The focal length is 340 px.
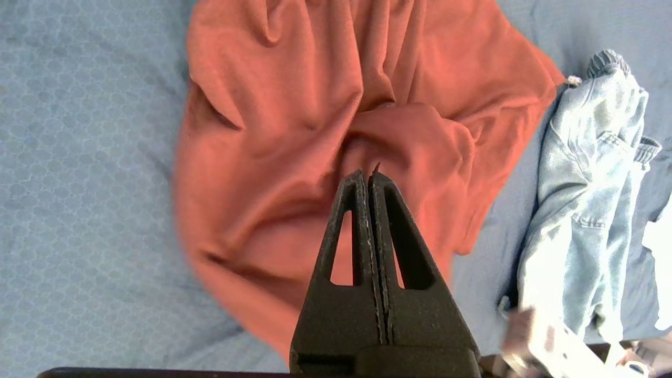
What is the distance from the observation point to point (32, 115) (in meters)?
0.184

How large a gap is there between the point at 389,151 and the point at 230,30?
0.433 ft

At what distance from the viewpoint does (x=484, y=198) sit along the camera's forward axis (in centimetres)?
39.9

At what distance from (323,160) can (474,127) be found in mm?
215

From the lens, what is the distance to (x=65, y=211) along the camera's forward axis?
198 mm

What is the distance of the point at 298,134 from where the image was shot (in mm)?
236

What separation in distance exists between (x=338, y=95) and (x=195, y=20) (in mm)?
100

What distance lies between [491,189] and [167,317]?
35.8 centimetres

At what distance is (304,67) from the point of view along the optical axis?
9.03 inches

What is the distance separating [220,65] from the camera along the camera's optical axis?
21.2 centimetres

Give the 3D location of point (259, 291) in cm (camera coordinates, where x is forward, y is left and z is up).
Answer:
(22.7, 5.0, -6.6)

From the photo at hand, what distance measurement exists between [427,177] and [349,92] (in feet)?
0.271

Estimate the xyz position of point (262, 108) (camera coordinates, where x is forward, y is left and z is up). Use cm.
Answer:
(22.2, 4.7, 5.5)

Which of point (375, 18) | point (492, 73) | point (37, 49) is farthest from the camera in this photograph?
point (492, 73)

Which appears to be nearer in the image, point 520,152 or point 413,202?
point 413,202

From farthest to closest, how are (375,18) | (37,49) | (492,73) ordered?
(492,73) > (375,18) > (37,49)

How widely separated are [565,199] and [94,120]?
1.777 ft

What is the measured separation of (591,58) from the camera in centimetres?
49.1

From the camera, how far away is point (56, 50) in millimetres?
185

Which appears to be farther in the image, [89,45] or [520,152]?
[520,152]

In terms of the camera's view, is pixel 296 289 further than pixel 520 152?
No

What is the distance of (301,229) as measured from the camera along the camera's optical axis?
0.234 m

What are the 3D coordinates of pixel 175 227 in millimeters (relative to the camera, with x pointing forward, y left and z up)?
(232, 109, -23)
